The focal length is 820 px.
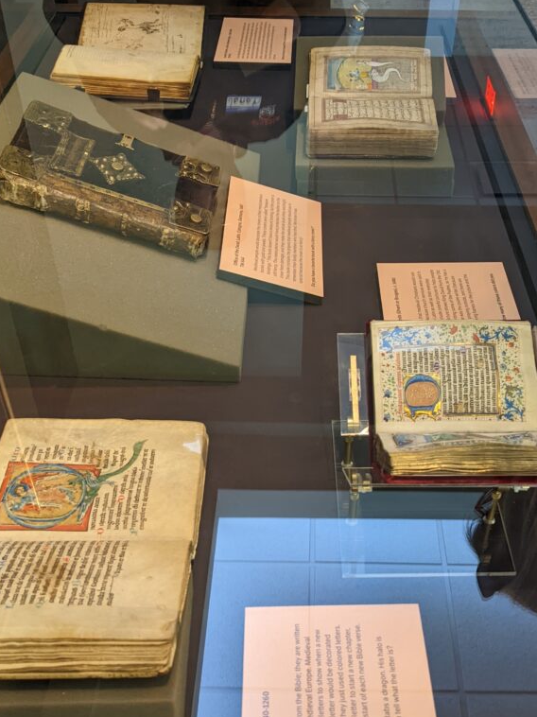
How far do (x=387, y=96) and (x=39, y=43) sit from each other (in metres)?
0.74

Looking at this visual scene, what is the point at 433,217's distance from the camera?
1.46 metres

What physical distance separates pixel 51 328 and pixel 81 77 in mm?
701

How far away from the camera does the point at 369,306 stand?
126cm

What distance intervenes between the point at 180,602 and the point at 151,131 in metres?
0.98

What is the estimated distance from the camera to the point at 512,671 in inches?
32.1

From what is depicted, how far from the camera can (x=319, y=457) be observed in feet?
3.39

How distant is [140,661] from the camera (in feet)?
2.53

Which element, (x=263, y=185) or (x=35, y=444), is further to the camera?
(x=263, y=185)

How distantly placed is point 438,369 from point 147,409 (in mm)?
391

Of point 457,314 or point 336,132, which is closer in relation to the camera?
point 457,314

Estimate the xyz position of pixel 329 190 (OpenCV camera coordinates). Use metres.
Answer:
(0.11, -0.31, 1.51)

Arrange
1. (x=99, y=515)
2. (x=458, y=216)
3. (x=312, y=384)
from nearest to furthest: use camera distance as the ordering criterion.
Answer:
1. (x=99, y=515)
2. (x=312, y=384)
3. (x=458, y=216)

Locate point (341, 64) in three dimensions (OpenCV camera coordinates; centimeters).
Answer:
(15, -61, 170)

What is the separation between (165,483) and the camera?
95 cm

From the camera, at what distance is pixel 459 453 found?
89 centimetres

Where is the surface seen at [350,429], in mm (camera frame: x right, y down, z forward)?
(103, 89, 1028)

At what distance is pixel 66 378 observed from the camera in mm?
1158

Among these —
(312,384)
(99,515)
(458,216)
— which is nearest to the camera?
(99,515)

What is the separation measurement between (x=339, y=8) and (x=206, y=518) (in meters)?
1.40

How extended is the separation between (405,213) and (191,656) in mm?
917

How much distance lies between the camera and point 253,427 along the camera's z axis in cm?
109
